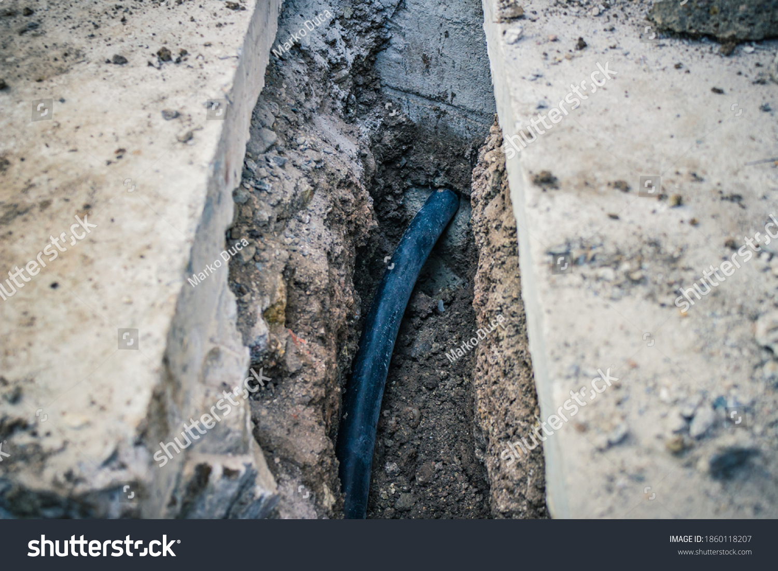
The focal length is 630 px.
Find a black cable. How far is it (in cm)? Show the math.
Pixel: (383, 348)
Edge pixels: (345, 516), (434, 192)
Size in pixels = √((434 − 345)² + (516 − 192)²) = 336 px
Physical size ≈ 42.0 cm
Distance from the camera = focal length × physical size / size in pixels = 630 × 42.0 / 336 = 78.8 cm
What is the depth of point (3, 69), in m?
0.668
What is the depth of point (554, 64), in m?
0.683
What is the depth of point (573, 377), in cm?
52.5
